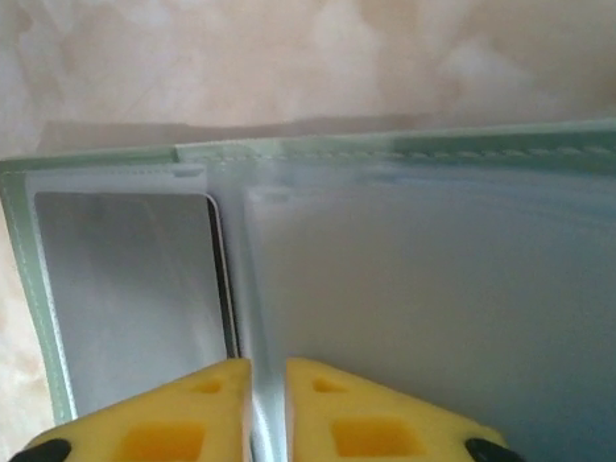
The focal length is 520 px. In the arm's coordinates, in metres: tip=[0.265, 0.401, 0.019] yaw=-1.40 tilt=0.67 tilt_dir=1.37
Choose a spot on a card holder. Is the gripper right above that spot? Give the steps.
Card holder: pixel (107, 172)
Spot straight below the gripper: (277, 376)
Error right in the image ≈ -0.044 m
Error up in the image ≈ 0.033 m
Image right, in the arm's axes = (cos(yaw), sin(yaw)) = (cos(-1.40), sin(-1.40)) = (0.170, -0.985)
Image up, in the arm's axes = (-sin(yaw), cos(yaw)) = (0.985, 0.170)
Move = error right · image right + error up · image up = -0.044 · (0.170, -0.985) + 0.033 · (0.985, 0.170) = (0.025, 0.049) m
New position = tip + move = (0.265, 0.401) + (0.025, 0.049) = (0.290, 0.450) m
Length of the move = √(0.025² + 0.049²) = 0.055 m
Lined up (within 0.02 m)? 0.055 ≥ 0.02, so no
